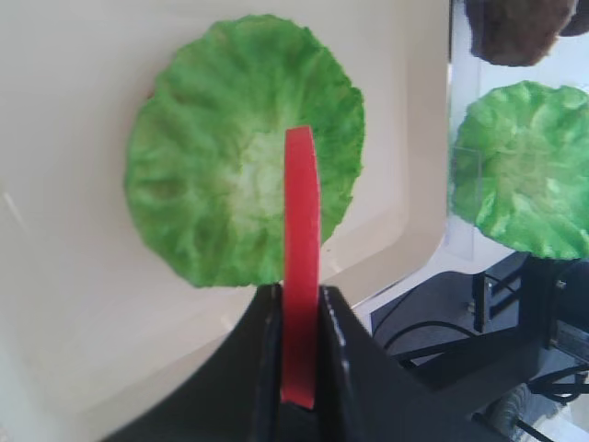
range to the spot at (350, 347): 3.4 inches.
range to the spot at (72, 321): 7.8 inches.
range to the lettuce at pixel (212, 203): 7.8 inches.
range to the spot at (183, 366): 9.2 inches.
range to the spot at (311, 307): 4.0 inches.
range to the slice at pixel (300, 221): 4.0 inches.
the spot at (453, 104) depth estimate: 11.1 inches.
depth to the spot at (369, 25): 9.5 inches.
